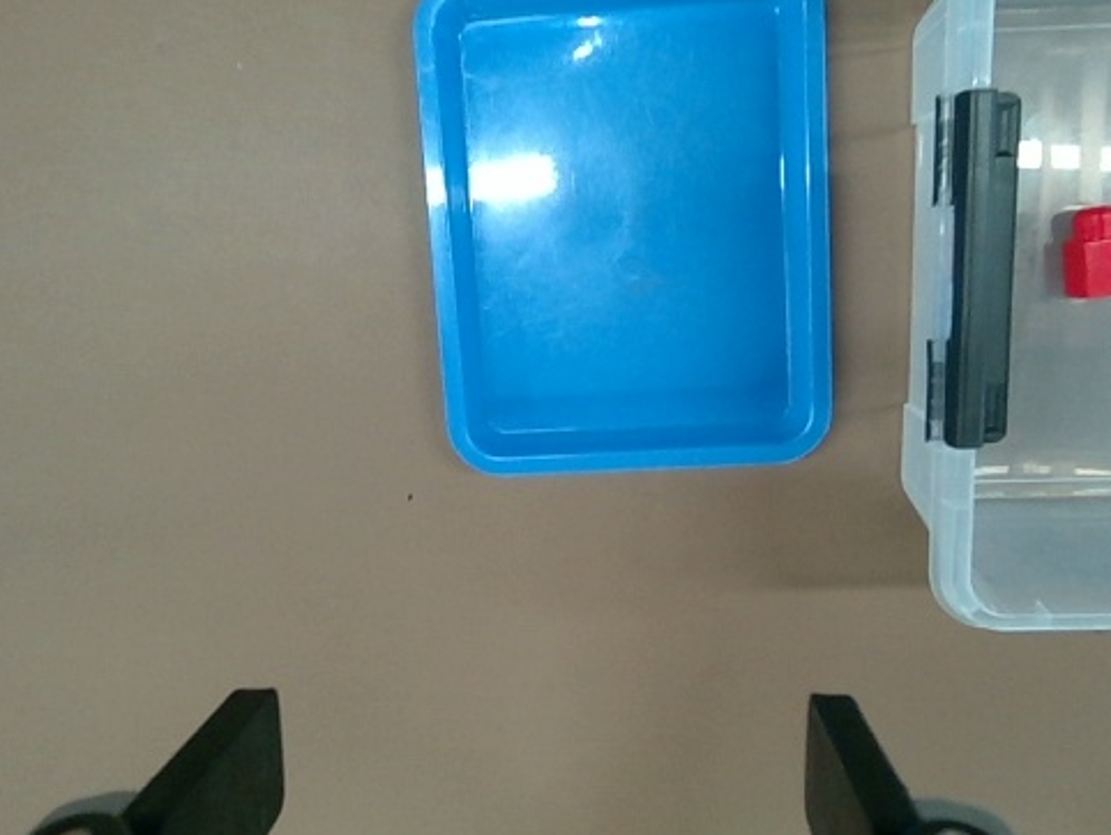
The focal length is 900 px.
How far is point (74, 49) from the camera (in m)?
0.615
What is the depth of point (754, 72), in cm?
59.7
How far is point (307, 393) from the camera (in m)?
0.651
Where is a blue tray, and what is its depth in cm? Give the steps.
Pixel: (625, 111)
Edge pixels: (432, 231), (825, 201)
Size in the image = sqrt((825 - 432)^2 + (231 - 201)^2) = 394 px
Actual size ≈ 26.3 cm
Depth = focal length * actual size / size in the image = 900 * 26.3 / 394 = 60.1 cm
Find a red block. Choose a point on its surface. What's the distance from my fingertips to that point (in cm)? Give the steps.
Where the fingertips would meet: at (543, 747), depth ≈ 16.4 cm
Red block: at (1096, 254), depth ≈ 57.1 cm
Ahead = object depth - fingertip depth = 57.1 - 16.4 = 40.7 cm
Right of the fingertips ≈ 33.0 cm
Down from the fingertips ≈ -16.1 cm
Distance = sqrt(ahead^2 + right^2 + down^2) = sqrt(40.7^2 + 33.0^2 + (-16.1)^2) = 54.8 cm
